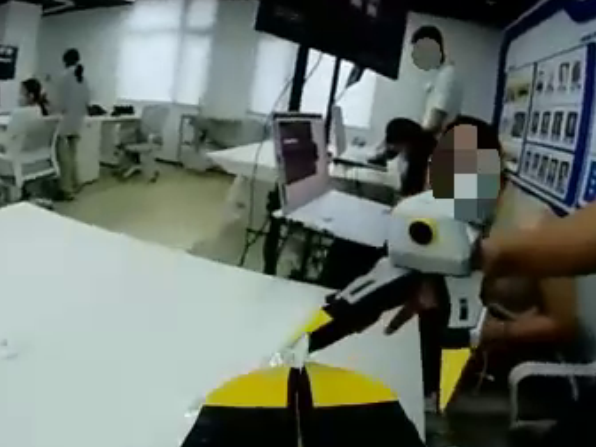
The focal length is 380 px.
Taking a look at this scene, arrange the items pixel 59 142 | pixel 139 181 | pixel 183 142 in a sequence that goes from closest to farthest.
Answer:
pixel 59 142
pixel 139 181
pixel 183 142

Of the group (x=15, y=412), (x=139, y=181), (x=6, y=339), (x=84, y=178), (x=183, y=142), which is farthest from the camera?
(x=183, y=142)

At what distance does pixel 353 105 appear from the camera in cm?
446.1

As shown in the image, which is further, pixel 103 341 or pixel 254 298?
pixel 254 298

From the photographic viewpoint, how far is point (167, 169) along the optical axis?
4.966 m

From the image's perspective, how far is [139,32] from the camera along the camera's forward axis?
15.124 feet

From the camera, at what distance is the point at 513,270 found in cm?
34.5

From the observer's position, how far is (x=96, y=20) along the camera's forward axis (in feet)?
15.285

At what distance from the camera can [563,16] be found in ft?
6.788

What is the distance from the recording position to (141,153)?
4.378m

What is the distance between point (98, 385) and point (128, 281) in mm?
305

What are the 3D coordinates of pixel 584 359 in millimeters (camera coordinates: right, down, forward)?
(820, 414, 799)

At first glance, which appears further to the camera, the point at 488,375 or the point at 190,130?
the point at 190,130

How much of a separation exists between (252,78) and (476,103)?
2816 millimetres

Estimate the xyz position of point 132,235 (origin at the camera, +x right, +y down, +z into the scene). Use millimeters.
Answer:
(-1329, 111, 2817)

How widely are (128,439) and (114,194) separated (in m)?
3.818

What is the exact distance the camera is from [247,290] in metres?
0.747

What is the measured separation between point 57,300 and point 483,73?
4.663m

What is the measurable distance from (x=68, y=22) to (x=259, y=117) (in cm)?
389.5

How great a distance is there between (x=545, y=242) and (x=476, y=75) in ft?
14.451

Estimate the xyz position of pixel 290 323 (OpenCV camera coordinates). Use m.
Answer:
(-0.014, 0.178, 0.651)

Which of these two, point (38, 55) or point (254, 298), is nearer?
point (254, 298)

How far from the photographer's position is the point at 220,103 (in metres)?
4.665
